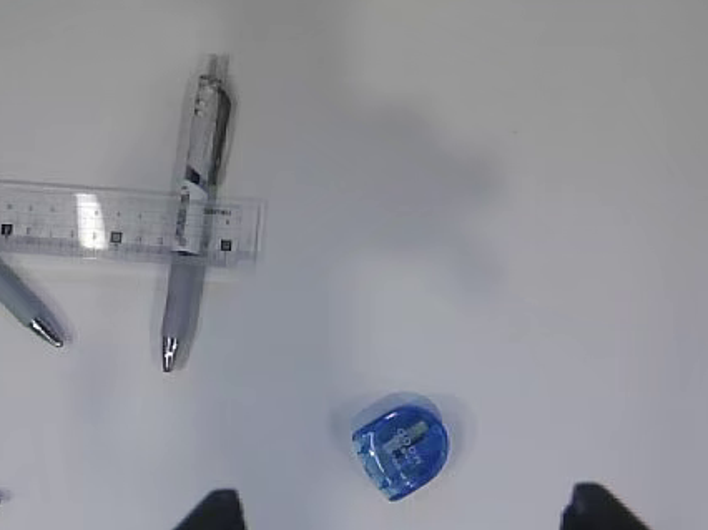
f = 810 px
The real-world width of the blue pencil sharpener near 404,446 is close to 4.0 centimeters.
